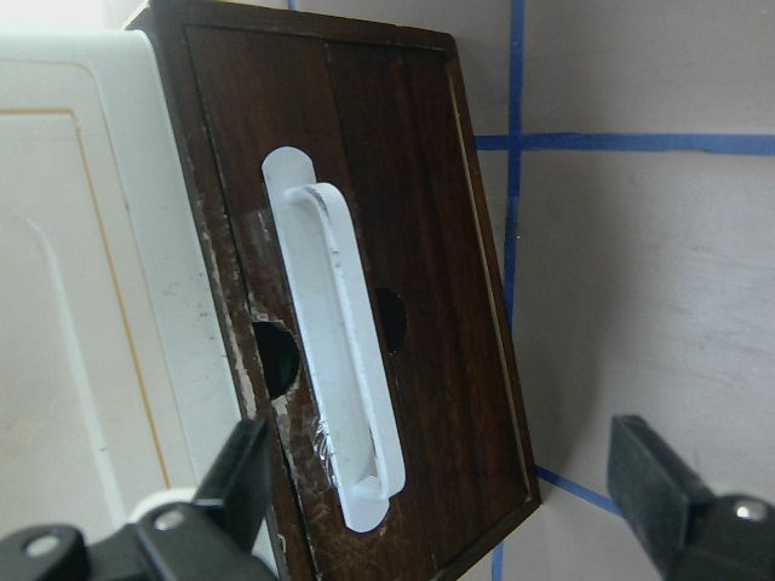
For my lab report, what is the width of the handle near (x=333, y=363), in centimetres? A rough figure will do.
4
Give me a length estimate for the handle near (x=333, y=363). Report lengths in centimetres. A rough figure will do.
20
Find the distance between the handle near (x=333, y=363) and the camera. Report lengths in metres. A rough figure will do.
0.29
